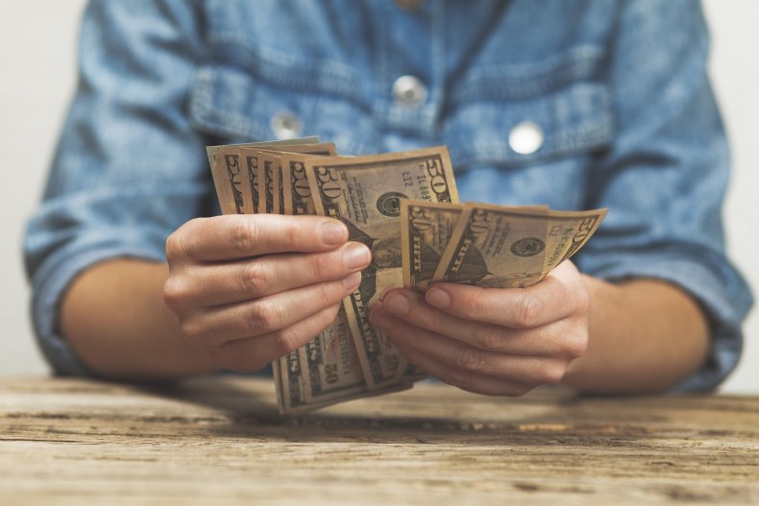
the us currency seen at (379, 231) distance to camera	568 mm
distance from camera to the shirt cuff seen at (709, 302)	762 mm
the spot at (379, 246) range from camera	576 mm
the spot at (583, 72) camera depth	861 mm
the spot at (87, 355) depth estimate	752 mm
